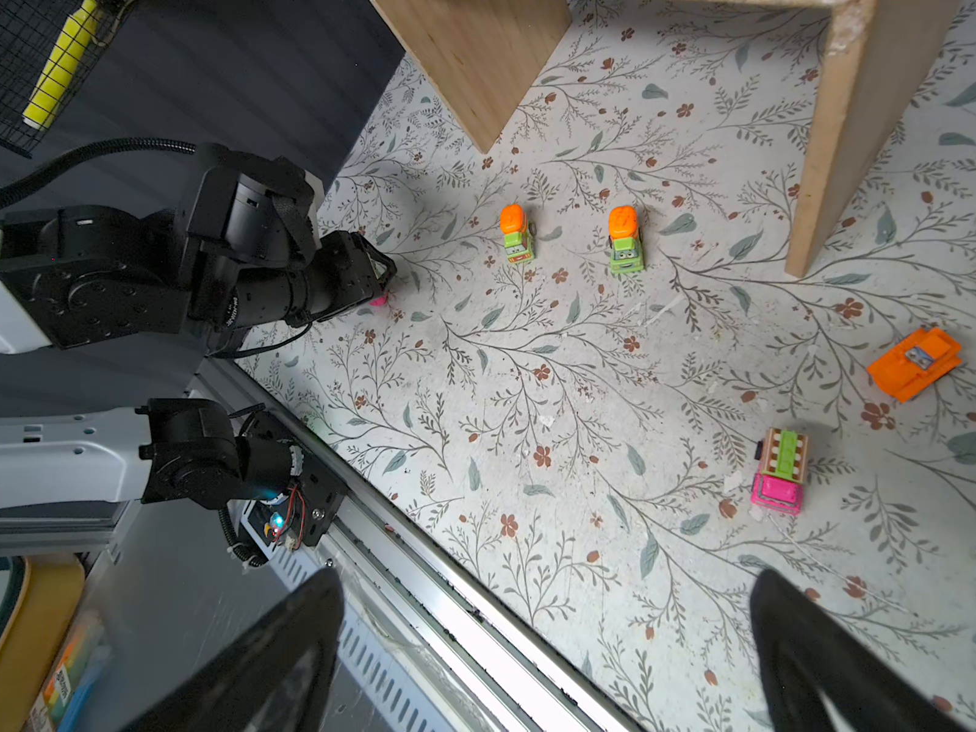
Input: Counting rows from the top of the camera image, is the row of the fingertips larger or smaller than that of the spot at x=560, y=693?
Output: The row number is smaller for the fingertips.
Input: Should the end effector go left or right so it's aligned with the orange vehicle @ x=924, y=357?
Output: Going by the photo, right.
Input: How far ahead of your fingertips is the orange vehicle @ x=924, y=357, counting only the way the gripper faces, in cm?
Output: 16.1 centimetres in the pointing direction.
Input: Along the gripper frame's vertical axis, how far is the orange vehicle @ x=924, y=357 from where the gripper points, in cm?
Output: You'd move 2.6 centimetres down.
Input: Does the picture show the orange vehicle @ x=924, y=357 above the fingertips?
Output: Yes.
